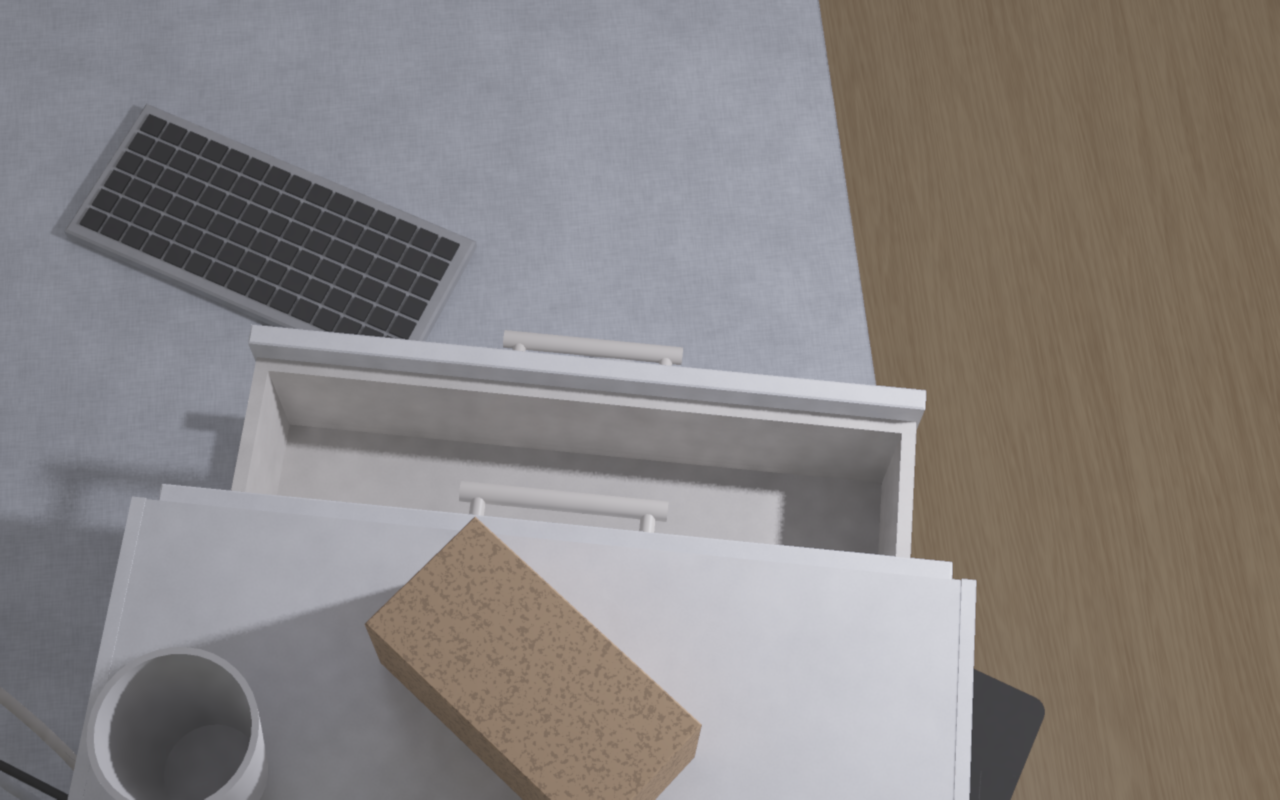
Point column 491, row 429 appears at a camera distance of 117.7 centimeters.
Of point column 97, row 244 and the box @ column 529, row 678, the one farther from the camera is point column 97, row 244.
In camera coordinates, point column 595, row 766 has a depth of 82.1 centimeters.
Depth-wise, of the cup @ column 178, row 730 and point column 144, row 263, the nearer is the cup @ column 178, row 730.
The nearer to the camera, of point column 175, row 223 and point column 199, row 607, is point column 199, row 607.
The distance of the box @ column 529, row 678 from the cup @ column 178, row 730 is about 17.4 centimeters.
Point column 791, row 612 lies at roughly 92.1 centimeters from the camera.
